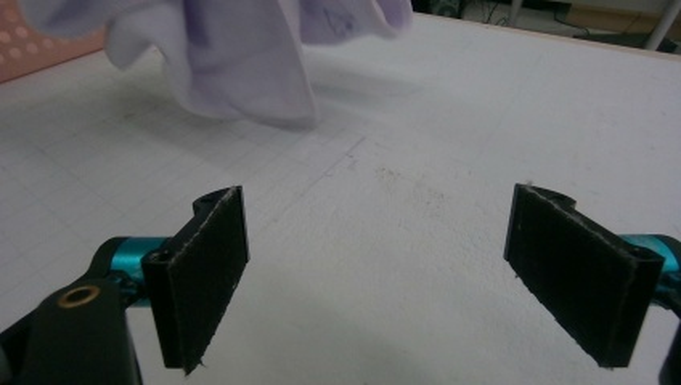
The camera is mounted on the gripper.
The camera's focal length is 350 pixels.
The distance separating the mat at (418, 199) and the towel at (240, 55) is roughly 0.152 m.
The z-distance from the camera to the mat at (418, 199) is 0.205 m.
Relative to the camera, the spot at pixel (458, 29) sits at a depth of 0.401 m.
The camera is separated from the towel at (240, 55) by 0.235 m.
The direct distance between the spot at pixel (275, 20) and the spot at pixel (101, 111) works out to 0.188 m.
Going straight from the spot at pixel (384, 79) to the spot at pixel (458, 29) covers 0.152 m.
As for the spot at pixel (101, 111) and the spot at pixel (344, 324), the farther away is the spot at pixel (101, 111).
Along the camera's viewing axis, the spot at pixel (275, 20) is 0.217 m out.
